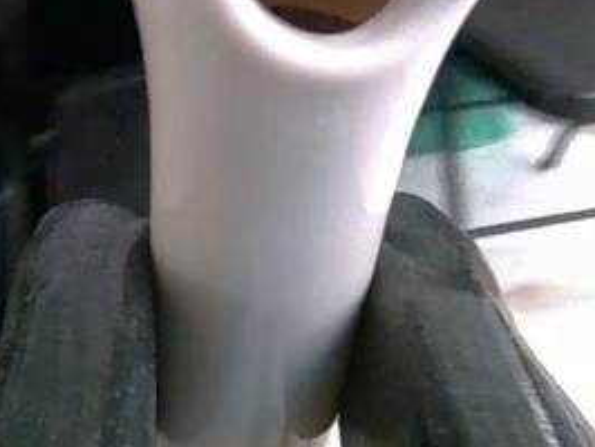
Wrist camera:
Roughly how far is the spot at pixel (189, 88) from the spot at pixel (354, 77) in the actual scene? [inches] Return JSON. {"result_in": 0.5}
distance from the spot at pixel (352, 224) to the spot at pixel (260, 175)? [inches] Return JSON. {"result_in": 0.4}
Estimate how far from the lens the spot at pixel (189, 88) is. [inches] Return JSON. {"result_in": 2.7}
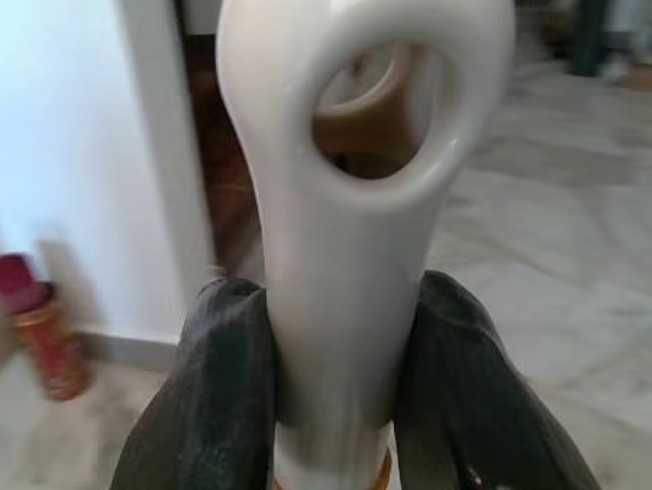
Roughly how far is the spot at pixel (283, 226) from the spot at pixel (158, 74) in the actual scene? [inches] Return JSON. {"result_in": 34.6}
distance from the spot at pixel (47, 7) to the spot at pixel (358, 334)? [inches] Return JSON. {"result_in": 35.1}
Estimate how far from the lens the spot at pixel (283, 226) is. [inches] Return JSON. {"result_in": 2.7}
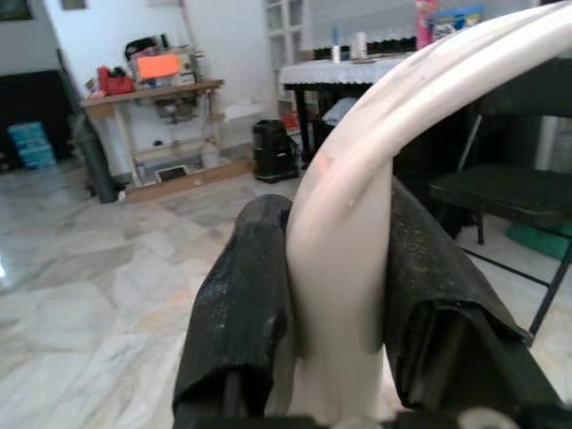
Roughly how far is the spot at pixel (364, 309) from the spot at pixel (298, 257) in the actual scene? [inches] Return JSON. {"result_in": 0.7}
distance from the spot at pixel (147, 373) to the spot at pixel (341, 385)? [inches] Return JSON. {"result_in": 45.3}
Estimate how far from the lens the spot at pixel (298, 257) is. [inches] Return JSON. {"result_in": 2.7}
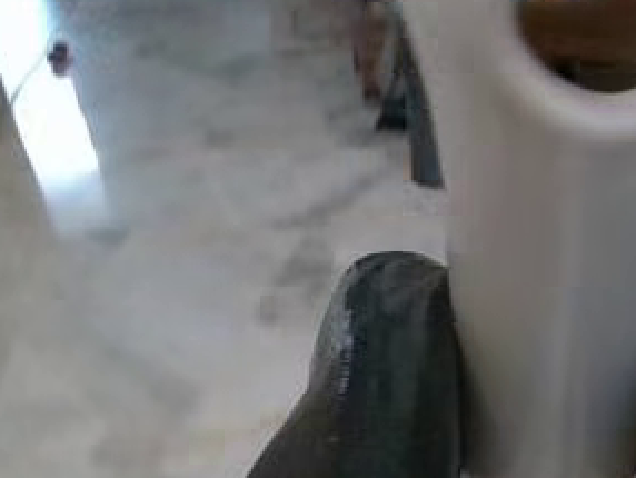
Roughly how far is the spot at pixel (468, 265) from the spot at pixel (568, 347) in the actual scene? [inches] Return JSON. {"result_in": 0.4}
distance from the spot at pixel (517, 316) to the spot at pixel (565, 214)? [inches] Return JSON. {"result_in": 0.5}
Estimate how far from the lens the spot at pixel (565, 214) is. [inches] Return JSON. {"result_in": 2.6}
